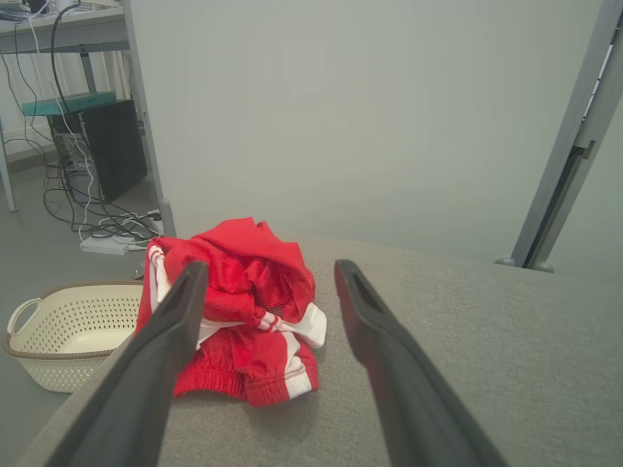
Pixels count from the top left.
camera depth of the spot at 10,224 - 1.421 m
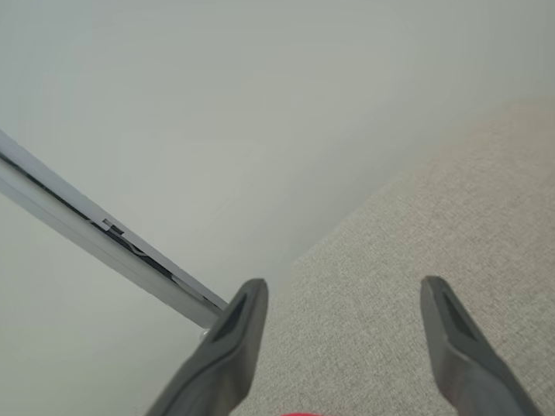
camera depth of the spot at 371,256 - 0.307 m
